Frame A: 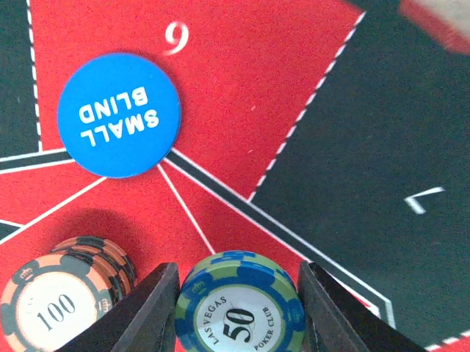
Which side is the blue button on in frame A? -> left
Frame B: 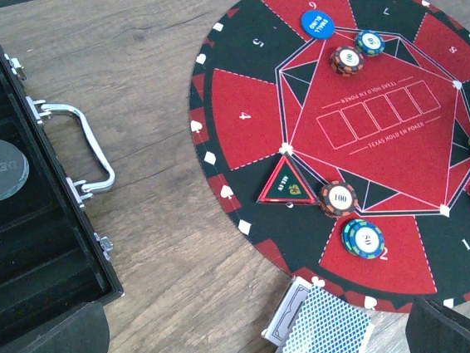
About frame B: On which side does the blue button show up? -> right
